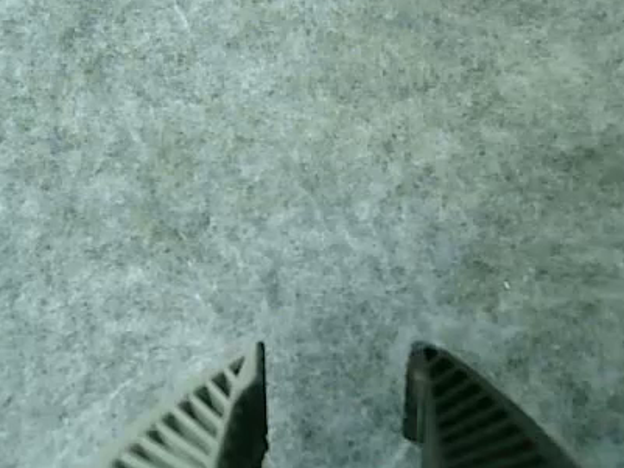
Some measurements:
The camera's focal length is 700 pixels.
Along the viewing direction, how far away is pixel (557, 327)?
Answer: I'd estimate 14.6 cm.
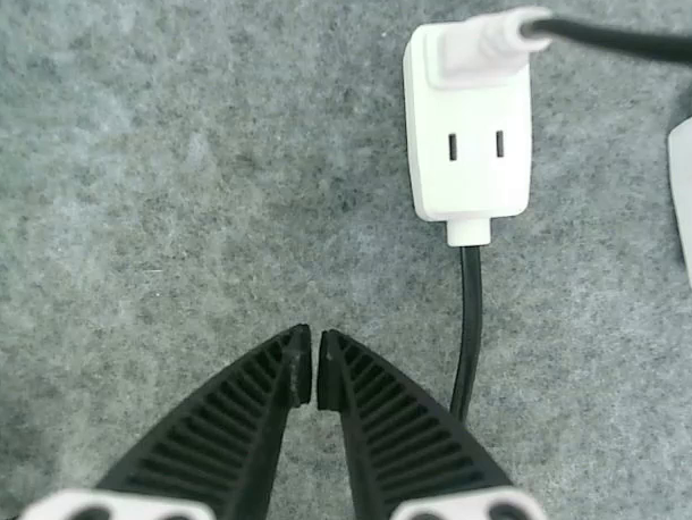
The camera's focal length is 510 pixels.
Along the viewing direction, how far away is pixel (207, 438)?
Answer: I'd estimate 9.1 cm.
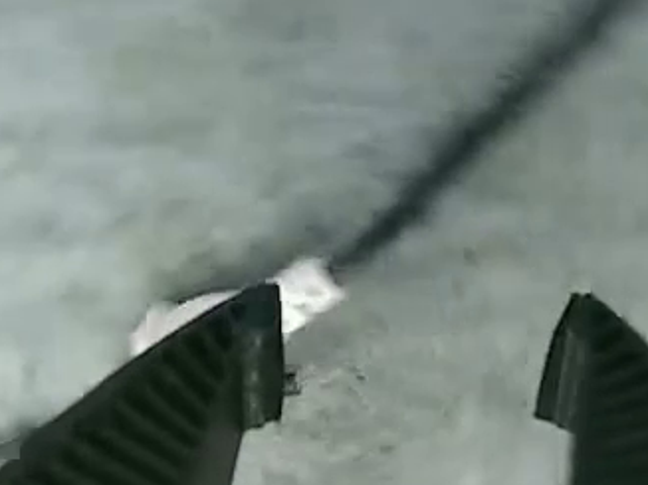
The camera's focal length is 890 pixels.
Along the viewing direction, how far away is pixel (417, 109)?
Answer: I'd estimate 14.8 cm.
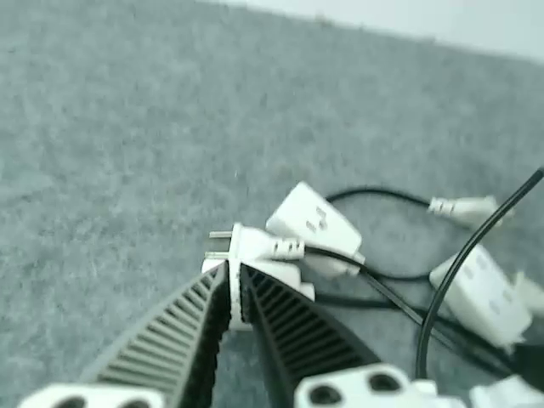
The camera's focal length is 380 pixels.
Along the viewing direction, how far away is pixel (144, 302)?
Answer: I'd estimate 19.0 cm.
